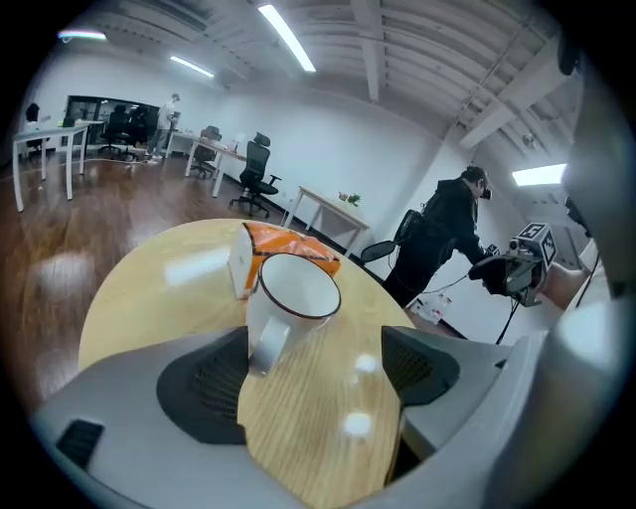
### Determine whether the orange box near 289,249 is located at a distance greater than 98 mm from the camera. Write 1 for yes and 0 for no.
1

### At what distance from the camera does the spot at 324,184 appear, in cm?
about 257.8 cm

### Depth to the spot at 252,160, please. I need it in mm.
about 2010 mm

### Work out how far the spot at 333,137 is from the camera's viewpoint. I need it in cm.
about 227.4 cm

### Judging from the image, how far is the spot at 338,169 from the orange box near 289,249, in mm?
about 2681 mm

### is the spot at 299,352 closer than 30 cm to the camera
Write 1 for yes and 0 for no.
1

